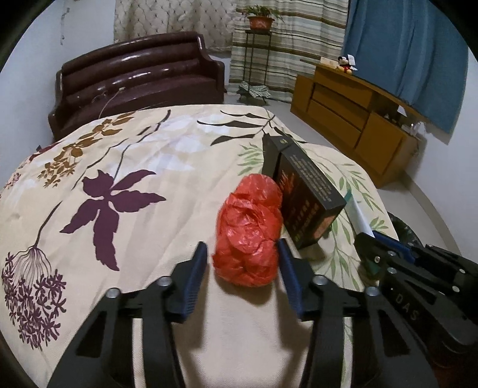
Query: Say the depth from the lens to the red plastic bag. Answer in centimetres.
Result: roughly 10.6 centimetres
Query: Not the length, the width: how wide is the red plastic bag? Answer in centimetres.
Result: roughly 4.1 centimetres
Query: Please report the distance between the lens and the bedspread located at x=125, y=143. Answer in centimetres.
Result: roughly 22.4 centimetres
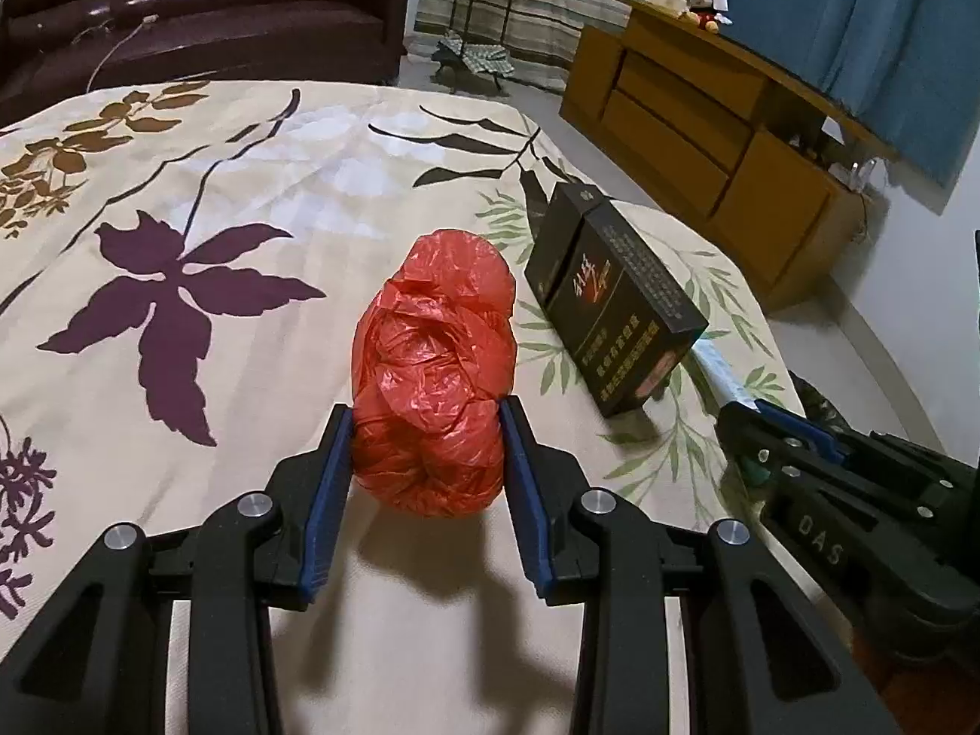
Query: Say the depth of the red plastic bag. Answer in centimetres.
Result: roughly 10.6 centimetres
